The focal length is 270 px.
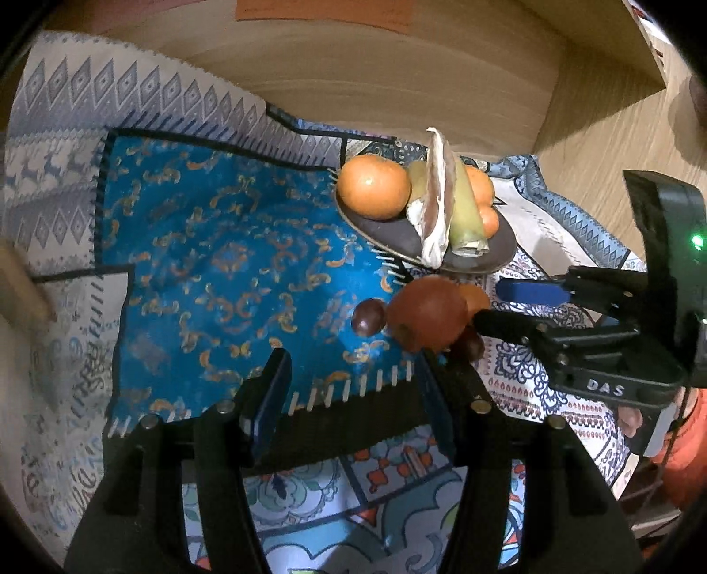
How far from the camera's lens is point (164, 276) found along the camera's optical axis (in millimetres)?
172

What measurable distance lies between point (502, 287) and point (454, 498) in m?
0.150

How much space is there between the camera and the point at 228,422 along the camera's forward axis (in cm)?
6.6

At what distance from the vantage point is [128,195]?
0.143 meters

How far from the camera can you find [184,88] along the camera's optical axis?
120 millimetres

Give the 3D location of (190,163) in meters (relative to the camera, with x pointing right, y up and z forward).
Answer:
(-0.124, 0.093, 0.165)

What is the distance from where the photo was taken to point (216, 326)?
16.0 cm

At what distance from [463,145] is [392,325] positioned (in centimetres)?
36.3

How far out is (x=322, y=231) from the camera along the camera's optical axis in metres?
0.232

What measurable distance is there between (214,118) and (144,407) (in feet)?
0.654

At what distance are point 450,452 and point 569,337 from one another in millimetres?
92

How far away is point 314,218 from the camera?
0.243 m

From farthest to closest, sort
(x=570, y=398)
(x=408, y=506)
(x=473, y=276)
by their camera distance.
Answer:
(x=473, y=276), (x=570, y=398), (x=408, y=506)

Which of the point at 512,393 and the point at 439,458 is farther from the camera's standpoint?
the point at 512,393

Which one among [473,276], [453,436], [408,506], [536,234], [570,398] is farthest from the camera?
[536,234]

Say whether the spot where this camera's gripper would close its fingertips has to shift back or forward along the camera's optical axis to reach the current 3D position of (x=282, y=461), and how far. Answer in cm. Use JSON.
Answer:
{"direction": "back", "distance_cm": 2.5}

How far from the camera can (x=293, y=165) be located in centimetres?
27.0

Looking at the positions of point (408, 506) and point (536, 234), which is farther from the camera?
point (536, 234)

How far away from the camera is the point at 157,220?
0.176 meters

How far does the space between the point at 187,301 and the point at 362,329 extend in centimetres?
12.2

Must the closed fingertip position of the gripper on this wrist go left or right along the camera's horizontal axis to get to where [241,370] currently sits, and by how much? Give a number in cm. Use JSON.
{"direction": "left", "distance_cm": 6.4}

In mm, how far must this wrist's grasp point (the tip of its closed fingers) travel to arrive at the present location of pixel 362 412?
34

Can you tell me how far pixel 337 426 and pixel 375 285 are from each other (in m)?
0.108

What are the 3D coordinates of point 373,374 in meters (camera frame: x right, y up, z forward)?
(0.012, -0.052, 0.152)

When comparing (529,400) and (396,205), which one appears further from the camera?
(396,205)

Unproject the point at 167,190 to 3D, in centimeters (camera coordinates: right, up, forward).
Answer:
(-14.4, 7.4, 16.6)

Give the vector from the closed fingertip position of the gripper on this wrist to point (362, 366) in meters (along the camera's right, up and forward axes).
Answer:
(0.006, -0.014, 0.026)
